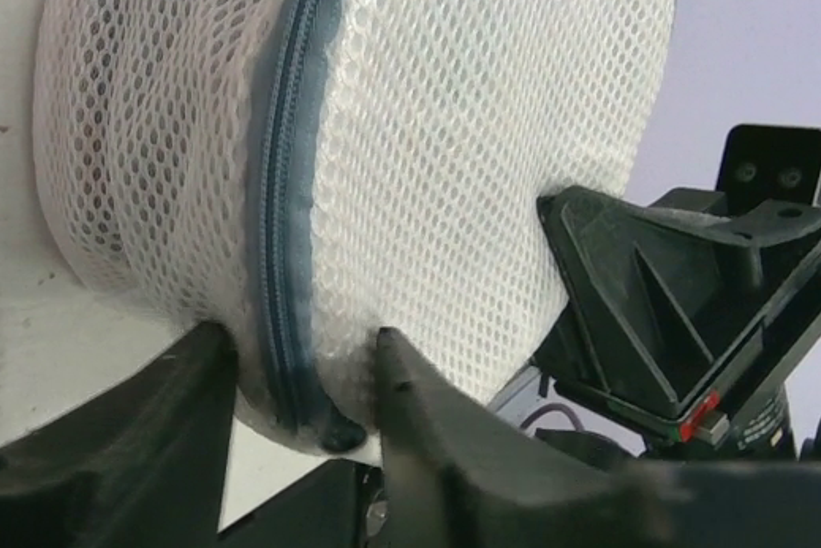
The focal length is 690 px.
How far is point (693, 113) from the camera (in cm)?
62.5
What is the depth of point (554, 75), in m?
0.182
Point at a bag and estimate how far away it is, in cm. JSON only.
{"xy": [353, 53], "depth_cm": 12.1}
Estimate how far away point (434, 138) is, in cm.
15.0
